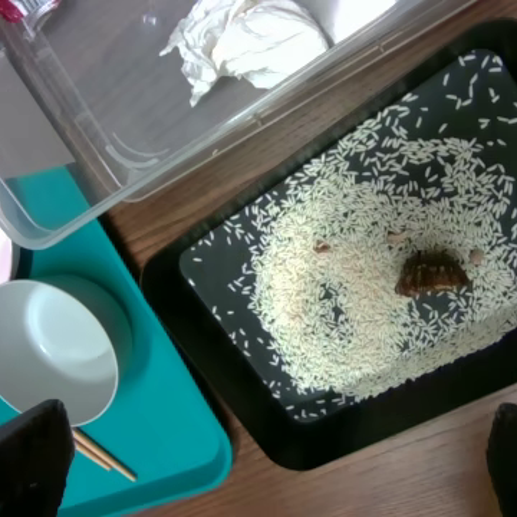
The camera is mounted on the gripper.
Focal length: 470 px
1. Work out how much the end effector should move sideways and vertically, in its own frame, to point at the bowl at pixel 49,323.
Left 0.189m and down 0.137m.
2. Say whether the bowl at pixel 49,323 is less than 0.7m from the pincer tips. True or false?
True.
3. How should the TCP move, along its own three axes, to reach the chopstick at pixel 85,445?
Left 0.174m, down 0.256m and forward 0.235m.
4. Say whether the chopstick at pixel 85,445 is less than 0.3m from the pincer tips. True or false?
False.
